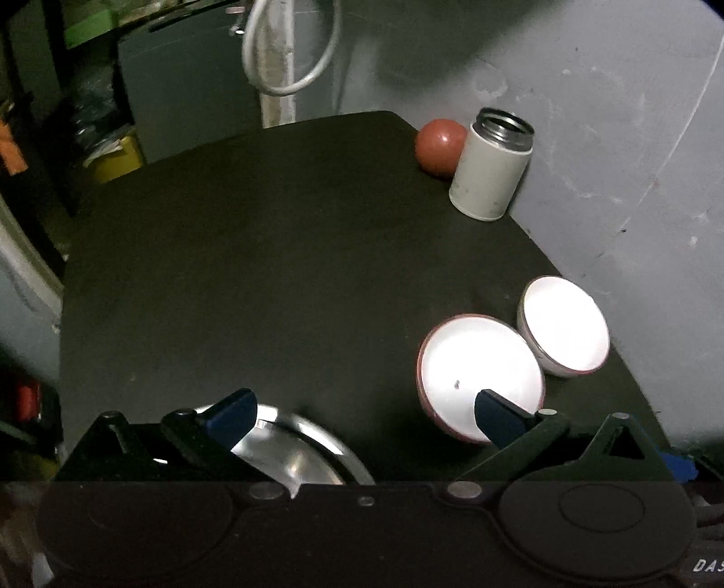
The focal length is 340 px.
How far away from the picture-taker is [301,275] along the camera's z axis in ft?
0.915

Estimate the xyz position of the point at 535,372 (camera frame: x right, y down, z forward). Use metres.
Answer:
(0.115, 0.042, 0.208)

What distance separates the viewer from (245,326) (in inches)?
9.77

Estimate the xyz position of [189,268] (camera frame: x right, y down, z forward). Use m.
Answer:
(-0.159, -0.038, 0.273)

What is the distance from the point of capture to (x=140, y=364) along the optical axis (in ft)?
0.722

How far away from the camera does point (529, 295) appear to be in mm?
242

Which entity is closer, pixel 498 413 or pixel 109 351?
pixel 498 413

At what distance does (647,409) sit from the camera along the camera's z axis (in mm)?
236

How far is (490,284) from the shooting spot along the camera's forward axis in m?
0.294

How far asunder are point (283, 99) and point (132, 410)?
66.2 cm

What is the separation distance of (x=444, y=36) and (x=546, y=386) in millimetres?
406

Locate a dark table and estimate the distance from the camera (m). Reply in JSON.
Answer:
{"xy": [272, 272], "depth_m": 0.278}

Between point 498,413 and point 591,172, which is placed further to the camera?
point 591,172

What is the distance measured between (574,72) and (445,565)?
34.2cm

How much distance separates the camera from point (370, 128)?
0.430m

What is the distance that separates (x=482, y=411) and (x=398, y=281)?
165 mm

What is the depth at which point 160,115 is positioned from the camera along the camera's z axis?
2.463ft

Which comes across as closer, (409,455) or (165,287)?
(409,455)
